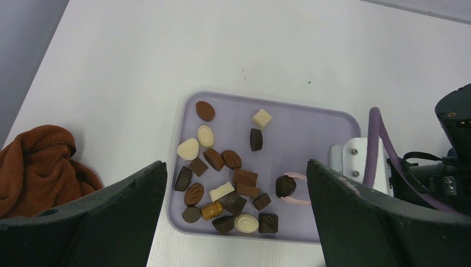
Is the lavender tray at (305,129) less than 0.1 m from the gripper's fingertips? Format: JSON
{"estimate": false}
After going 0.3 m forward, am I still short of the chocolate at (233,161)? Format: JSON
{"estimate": false}
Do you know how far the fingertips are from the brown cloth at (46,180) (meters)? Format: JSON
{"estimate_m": 0.269}
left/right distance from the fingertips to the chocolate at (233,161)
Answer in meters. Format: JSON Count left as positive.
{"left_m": 0.007}
